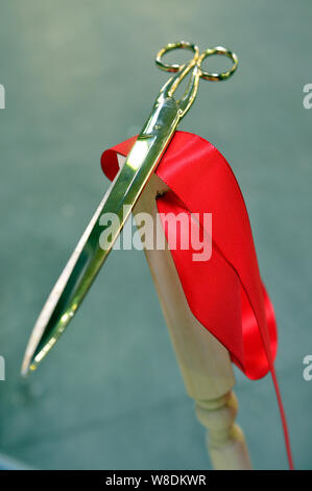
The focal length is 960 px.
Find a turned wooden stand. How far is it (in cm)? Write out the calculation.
Location: (196, 353)
Edge pixels: (121, 156), (237, 466)
Span in pixels = √((237 − 121)² + (466 − 156)²) = 331 px
Real span ≈ 24.5 cm
Depth = focal length × real span / span in pixels = 960 × 24.5 / 331 = 71.1 cm
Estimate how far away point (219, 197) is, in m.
0.656
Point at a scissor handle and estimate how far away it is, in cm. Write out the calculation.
Location: (197, 60)
Edge pixels: (157, 54), (237, 65)
Span in pixels = √((237 − 157)² + (65 − 54)²) = 81 px
Real span ≈ 6.4 cm
Depth = focal length × real span / span in pixels = 960 × 6.4 / 81 = 75.9 cm
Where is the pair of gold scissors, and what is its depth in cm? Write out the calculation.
Location: (122, 197)
Edge pixels: (25, 373), (216, 47)
Span in pixels = √((216 − 25)² + (373 − 47)²) = 378 px
Real span ≈ 24.1 cm
Depth = focal length × real span / span in pixels = 960 × 24.1 / 378 = 61.2 cm
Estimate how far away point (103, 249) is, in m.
0.587
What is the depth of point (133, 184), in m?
0.617
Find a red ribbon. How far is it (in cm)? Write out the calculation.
Location: (230, 260)
Edge pixels: (173, 138), (292, 467)
Span in pixels = √((292 − 173)² + (467 − 138)²) = 350 px
Real span ≈ 24.1 cm
Depth = focal length × real span / span in pixels = 960 × 24.1 / 350 = 66.1 cm
